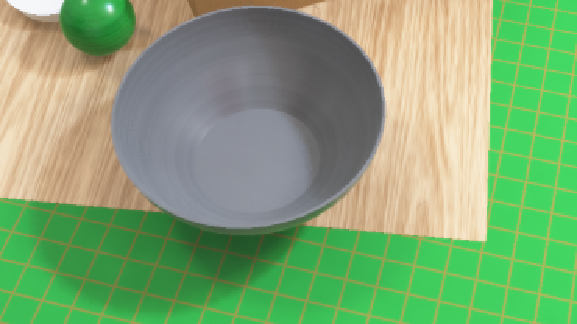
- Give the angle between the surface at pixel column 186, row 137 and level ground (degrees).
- 41°
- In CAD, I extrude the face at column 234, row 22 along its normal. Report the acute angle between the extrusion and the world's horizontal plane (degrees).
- 17°
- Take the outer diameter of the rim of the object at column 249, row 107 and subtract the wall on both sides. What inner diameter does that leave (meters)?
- 0.125 m
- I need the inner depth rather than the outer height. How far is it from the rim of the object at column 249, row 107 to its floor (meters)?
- 0.044 m
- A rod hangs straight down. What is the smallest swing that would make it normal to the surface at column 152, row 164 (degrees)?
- 51°
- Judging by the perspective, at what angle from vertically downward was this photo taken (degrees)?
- 33°
